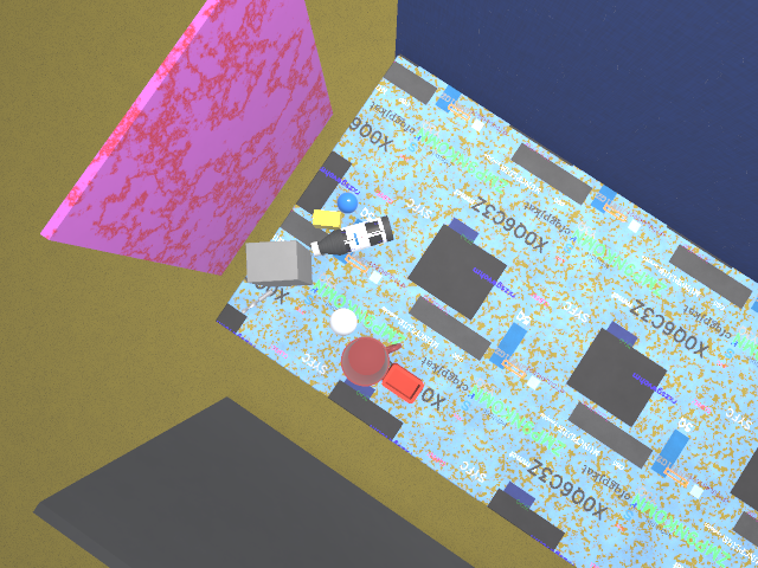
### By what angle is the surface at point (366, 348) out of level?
0°

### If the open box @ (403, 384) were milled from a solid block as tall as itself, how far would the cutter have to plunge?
2.7 centimeters

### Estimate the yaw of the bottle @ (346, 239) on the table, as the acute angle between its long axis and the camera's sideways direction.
16°

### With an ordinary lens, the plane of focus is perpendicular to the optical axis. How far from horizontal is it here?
3°

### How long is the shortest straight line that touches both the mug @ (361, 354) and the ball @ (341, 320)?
1.5 centimeters

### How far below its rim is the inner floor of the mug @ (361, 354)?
8.5 centimeters

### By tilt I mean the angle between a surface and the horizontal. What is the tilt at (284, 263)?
0°

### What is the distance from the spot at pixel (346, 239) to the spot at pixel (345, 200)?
8.3 centimeters

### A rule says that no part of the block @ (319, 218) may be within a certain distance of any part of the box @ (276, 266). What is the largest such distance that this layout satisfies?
5.3 centimeters

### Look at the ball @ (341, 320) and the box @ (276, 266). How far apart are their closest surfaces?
7.6 centimeters

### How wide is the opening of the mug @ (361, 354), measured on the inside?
8.7 centimeters

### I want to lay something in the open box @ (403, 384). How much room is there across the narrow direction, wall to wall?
3.6 centimeters

